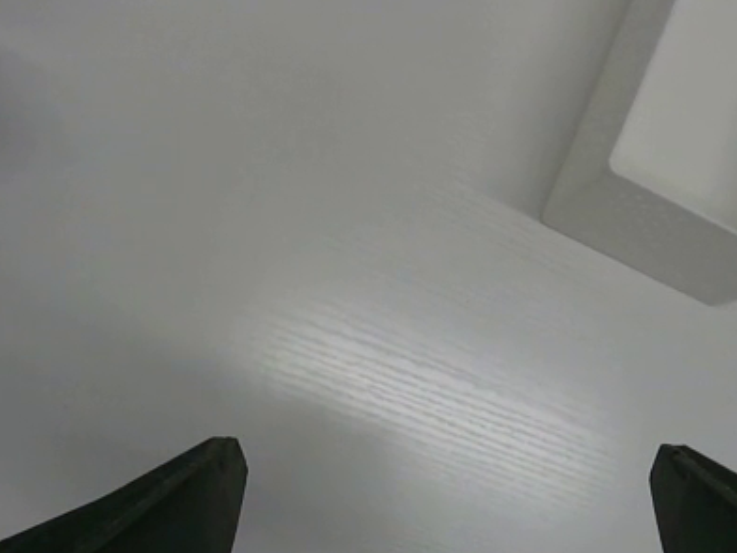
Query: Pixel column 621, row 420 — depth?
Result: 40.3 cm
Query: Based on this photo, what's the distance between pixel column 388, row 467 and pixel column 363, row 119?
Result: 19.0 cm
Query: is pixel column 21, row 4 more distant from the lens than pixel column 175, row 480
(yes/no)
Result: Yes
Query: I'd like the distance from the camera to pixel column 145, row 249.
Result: 40.0 cm
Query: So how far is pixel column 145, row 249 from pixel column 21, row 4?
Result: 14.0 cm
